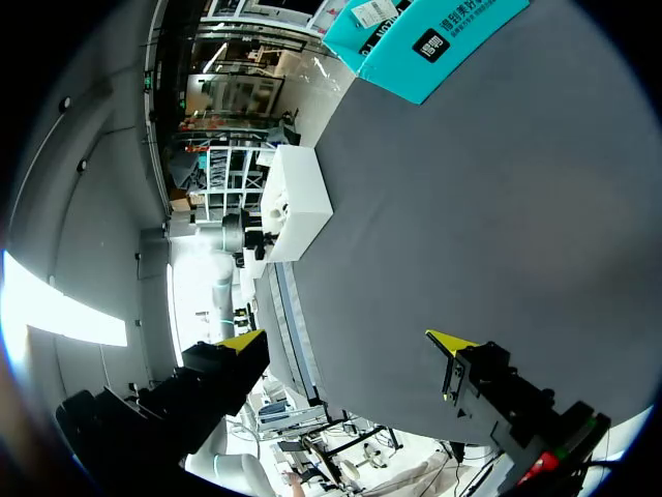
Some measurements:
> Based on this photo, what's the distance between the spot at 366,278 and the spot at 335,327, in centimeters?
26.3 cm
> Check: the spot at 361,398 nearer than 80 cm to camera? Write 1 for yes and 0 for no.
1
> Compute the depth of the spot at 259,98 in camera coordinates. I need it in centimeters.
395.9 cm
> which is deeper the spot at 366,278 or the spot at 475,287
The spot at 366,278
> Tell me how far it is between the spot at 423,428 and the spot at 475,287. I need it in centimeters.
37.6 cm
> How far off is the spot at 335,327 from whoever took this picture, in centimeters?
70.6 cm
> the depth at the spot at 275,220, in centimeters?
89.6 cm
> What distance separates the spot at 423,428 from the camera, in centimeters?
37.7 cm
